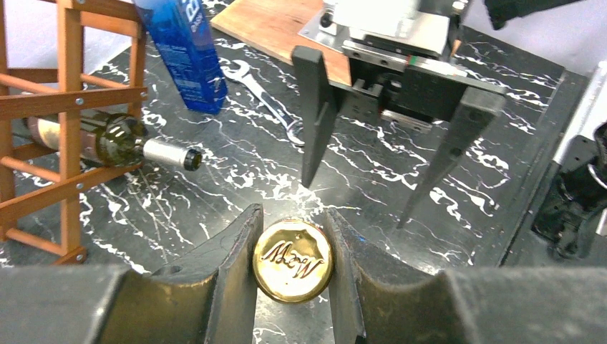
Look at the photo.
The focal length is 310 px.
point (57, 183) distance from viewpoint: 35.2 cm
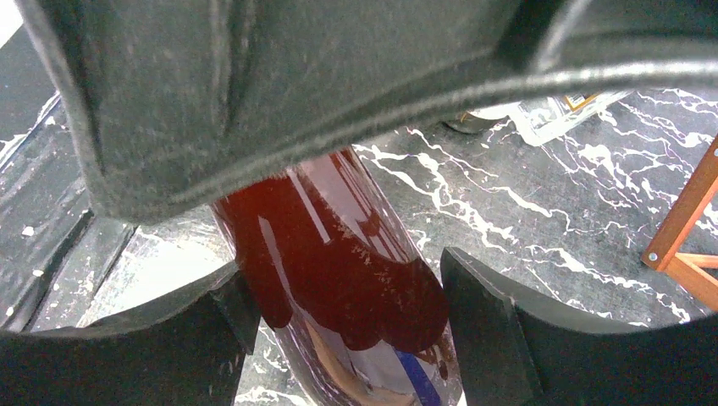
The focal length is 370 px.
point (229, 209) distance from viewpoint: 8.5 cm
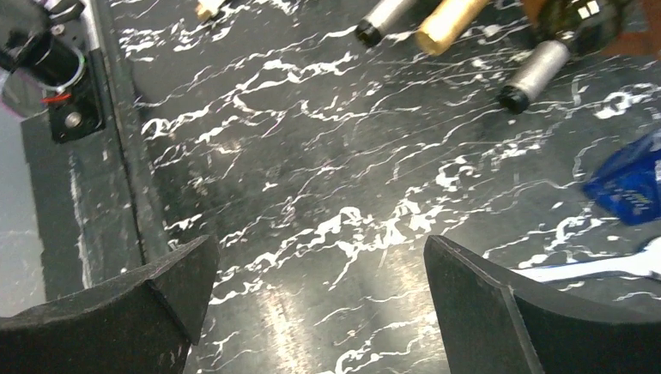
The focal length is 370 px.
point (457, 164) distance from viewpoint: 41.3 cm
